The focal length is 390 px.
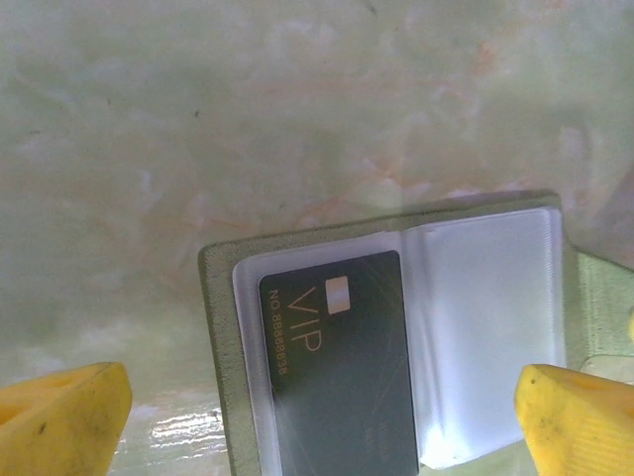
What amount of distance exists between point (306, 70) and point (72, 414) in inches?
4.98

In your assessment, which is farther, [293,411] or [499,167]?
[499,167]

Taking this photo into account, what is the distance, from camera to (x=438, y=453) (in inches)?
6.02

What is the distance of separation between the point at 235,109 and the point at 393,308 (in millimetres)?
91

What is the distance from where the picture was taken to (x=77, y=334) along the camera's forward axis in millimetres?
131

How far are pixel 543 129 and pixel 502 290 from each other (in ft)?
0.239

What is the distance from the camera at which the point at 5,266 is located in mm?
125

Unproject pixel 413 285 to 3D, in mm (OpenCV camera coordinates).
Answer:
(36, 18, 147)

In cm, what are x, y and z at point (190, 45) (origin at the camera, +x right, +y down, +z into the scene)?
(-4.4, -6.7, 13.5)

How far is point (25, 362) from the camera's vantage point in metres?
0.128

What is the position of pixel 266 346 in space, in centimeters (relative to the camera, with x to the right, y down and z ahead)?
(-1.6, 3.5, 12.7)

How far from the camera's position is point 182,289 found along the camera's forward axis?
13.8cm

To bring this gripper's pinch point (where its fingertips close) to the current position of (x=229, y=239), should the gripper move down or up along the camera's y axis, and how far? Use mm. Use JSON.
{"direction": "up", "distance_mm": 29}

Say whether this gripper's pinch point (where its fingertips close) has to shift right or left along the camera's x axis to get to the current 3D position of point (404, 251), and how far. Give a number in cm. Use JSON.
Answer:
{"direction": "right", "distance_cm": 3.2}

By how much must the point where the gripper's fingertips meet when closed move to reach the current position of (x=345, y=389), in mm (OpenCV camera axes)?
(9, 22, 38)

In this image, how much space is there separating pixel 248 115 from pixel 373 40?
0.058 m

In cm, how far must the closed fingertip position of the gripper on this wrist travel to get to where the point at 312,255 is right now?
4.2

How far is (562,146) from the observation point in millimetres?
172

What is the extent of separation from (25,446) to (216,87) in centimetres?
11.5

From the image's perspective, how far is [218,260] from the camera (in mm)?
140

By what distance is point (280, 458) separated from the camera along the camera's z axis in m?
0.132

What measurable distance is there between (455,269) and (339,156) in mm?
64

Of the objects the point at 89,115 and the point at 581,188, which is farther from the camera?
the point at 581,188

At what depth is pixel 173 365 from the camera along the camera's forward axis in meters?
0.139
